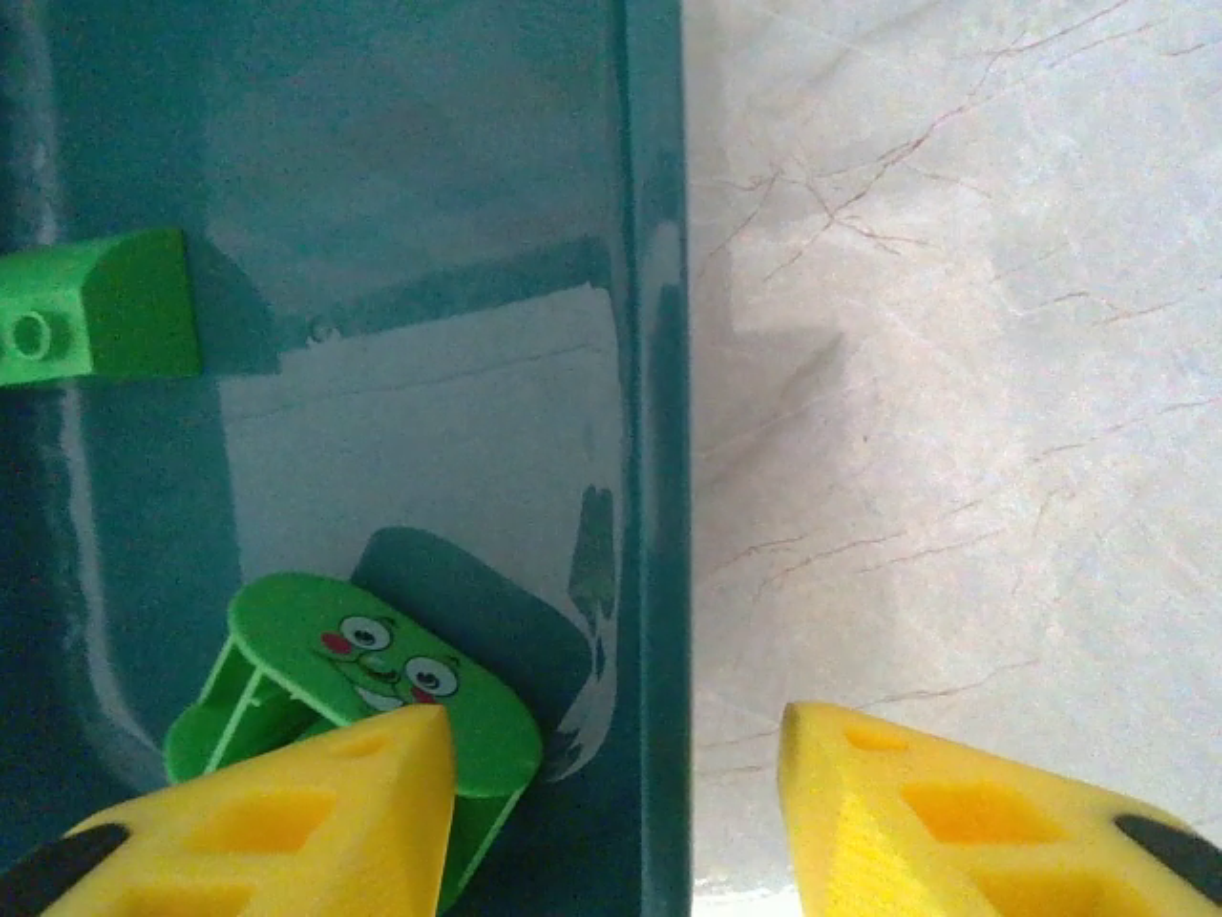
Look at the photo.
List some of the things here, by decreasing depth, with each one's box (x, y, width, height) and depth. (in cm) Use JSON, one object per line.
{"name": "teal plastic tray", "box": [0, 0, 689, 917], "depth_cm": 15.3}
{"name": "green toy block", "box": [0, 229, 200, 157], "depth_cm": 14.6}
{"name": "green toy block", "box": [164, 573, 378, 336], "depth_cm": 12.7}

